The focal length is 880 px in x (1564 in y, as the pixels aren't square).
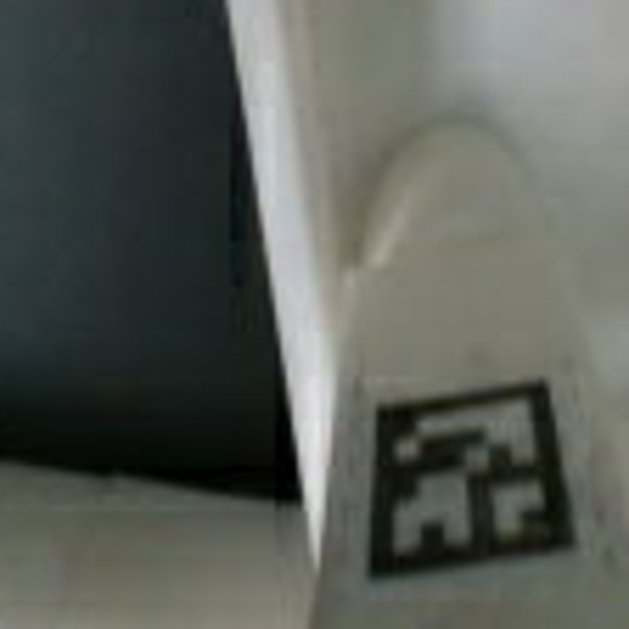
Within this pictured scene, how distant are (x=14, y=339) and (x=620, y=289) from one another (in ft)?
0.354

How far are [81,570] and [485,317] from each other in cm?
8.2

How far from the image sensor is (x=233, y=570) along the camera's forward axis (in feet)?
0.527

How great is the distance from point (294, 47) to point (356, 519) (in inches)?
2.07

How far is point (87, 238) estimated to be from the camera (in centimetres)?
16.1

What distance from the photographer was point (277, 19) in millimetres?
118

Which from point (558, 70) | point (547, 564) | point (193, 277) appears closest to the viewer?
point (547, 564)

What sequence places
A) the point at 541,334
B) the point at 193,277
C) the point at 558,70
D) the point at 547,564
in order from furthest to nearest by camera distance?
the point at 193,277 → the point at 558,70 → the point at 541,334 → the point at 547,564

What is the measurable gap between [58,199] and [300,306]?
54mm

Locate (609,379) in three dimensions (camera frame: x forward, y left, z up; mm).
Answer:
(153, -52, -7)

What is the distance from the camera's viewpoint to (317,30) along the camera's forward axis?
143mm

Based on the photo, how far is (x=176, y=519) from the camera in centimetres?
16.6

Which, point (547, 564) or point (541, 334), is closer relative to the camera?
point (547, 564)

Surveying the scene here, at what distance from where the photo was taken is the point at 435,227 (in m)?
0.126

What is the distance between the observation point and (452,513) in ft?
0.286

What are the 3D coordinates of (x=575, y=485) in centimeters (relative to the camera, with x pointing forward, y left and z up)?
(8.7, -2.6, -1.0)

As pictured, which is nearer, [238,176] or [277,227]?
[277,227]

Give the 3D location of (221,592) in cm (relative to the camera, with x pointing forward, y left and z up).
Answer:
(15.8, 1.6, -2.7)

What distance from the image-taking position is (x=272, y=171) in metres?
0.123

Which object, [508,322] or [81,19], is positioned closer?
[508,322]

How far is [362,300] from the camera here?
0.381ft

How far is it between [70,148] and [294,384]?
0.171 ft

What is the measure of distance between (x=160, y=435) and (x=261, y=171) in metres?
0.056
